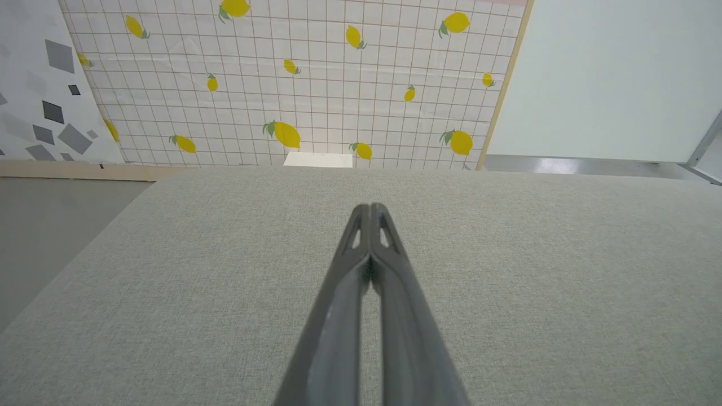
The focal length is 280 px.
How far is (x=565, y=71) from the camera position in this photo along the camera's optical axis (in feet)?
3.243

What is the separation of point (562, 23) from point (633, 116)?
562 mm

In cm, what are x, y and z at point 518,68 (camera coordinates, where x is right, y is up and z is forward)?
(57.7, 44.9, 97.6)

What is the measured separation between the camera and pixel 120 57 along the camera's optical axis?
757 mm

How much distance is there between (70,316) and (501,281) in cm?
37.9

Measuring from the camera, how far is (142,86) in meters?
0.809

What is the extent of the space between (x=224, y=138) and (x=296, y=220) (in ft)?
2.418

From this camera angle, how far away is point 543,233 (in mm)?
316

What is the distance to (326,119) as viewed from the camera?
0.891 m

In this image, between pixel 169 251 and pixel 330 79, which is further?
pixel 330 79

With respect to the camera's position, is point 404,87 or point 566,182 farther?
point 404,87

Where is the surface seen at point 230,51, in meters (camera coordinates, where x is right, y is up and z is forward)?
(-0.361, 0.400, 0.766)

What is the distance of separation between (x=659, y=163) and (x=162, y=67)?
2.094 metres

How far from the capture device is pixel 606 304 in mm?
238

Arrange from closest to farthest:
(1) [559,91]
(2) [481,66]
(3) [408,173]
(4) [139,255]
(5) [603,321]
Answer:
(5) [603,321], (4) [139,255], (3) [408,173], (2) [481,66], (1) [559,91]

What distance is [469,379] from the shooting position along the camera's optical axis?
187 millimetres

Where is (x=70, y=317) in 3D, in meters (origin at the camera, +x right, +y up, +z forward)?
(-0.242, -0.105, 0.218)

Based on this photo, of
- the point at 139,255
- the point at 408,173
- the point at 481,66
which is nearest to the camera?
the point at 139,255

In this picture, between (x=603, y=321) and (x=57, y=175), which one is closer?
(x=603, y=321)

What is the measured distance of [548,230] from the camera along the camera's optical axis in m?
0.320

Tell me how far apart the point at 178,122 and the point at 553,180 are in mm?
1019

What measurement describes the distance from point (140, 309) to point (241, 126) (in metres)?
0.768

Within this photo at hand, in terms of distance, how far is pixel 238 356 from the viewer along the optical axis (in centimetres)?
19.4
